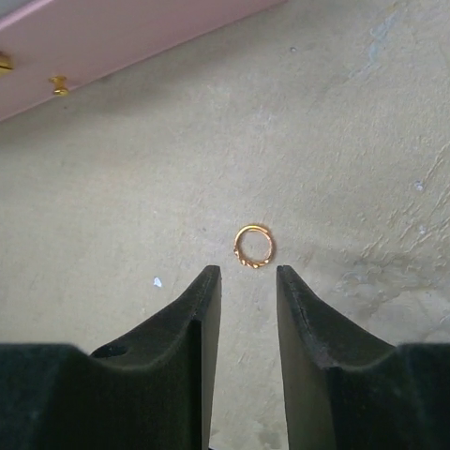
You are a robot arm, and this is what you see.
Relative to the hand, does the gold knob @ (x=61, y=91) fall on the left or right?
left
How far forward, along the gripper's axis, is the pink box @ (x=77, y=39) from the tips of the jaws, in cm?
7.3
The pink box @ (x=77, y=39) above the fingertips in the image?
yes
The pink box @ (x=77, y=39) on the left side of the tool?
yes
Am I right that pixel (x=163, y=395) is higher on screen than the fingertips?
no
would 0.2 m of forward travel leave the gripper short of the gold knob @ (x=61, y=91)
no
